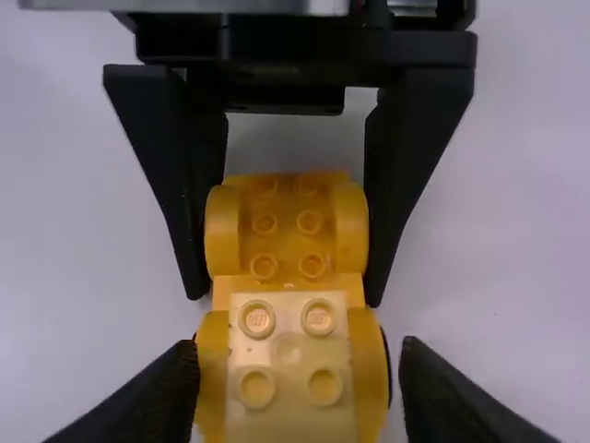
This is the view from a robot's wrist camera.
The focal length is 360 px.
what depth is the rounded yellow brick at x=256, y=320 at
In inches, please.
4.1 inches.

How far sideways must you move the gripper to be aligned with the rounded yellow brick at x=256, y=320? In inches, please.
0.5 inches to the left.

